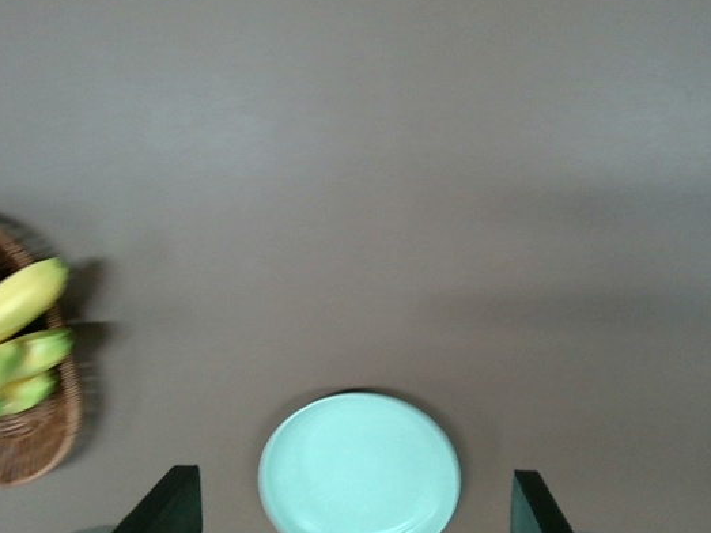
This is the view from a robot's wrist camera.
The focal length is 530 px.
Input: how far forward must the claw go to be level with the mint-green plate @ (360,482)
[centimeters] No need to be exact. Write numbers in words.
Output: Thirty-seven centimetres.
